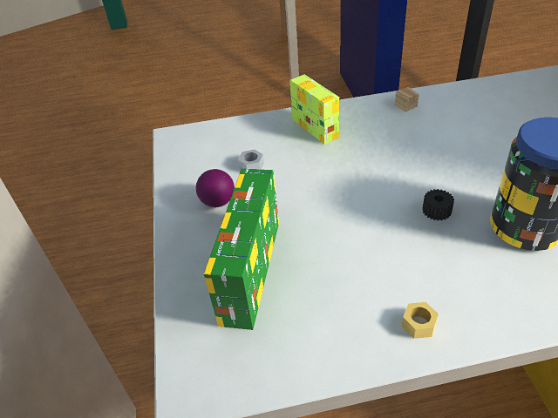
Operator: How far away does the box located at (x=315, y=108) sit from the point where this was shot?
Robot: 29.6 inches
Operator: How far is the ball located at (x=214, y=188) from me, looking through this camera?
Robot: 25.8 inches
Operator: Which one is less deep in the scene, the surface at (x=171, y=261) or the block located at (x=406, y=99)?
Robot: the surface at (x=171, y=261)
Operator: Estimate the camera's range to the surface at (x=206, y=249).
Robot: 25.1 inches
